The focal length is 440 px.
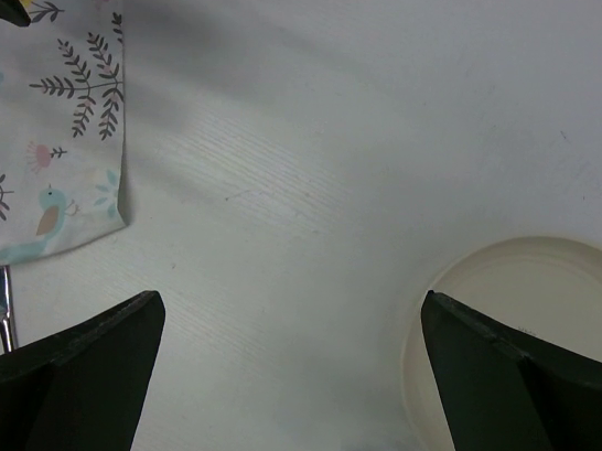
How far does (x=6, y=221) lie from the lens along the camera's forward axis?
0.346 metres

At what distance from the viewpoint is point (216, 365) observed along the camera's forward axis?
0.335m

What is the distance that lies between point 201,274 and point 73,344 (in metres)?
0.248

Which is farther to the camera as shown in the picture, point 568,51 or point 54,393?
point 568,51

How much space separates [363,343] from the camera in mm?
333

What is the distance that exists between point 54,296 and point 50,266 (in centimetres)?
2.4

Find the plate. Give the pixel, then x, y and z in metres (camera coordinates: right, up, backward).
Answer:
[525, 287], at (0.170, -0.047, -0.331)

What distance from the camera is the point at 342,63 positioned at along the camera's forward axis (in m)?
0.344

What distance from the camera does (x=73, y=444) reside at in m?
0.088

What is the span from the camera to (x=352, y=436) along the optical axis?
33.0cm

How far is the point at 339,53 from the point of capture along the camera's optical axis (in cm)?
34.4

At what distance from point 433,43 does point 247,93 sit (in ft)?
0.492

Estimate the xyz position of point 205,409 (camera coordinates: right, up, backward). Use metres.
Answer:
(-0.075, -0.145, -0.334)

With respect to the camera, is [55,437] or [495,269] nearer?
[55,437]

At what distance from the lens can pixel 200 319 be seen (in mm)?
338

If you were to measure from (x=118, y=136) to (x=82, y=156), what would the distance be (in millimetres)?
34

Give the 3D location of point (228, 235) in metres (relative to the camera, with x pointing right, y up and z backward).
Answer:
(-0.057, -0.008, -0.340)
